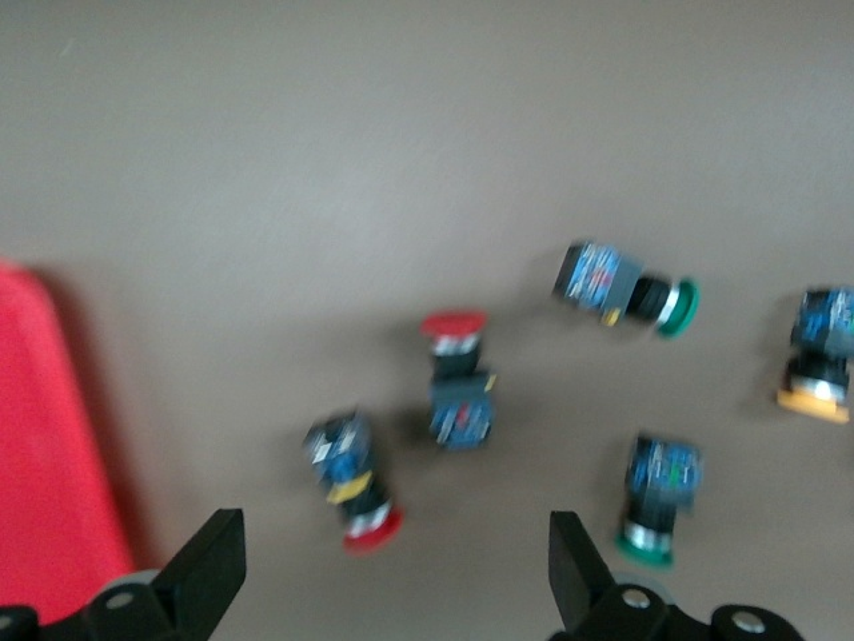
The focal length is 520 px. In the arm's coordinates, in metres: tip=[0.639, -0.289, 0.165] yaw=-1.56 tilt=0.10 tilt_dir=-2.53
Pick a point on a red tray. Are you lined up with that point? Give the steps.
Red tray: at (63, 544)
Going straight down, the gripper lands at: (399, 378)
Error right in the image ~ -0.222 m
Error up in the image ~ -0.102 m
Image right, in the arm's axes = (cos(yaw), sin(yaw)) = (cos(-1.56), sin(-1.56)) = (0.011, -1.000)
Image up, in the arm's axes = (-sin(yaw), cos(yaw)) = (1.000, 0.011)
Move = error right * image right + error up * image up = -0.222 * (0.011, -1.000) + (-0.102) * (1.000, 0.011) = (-0.104, 0.221) m
Goal = tip + move = (0.639, -0.289) + (-0.104, 0.221) = (0.535, -0.068) m
Length of the move = sqrt((-0.104)**2 + 0.221**2) = 0.244 m
Lined up (within 0.02 m)? 0.244 >= 0.02, so no
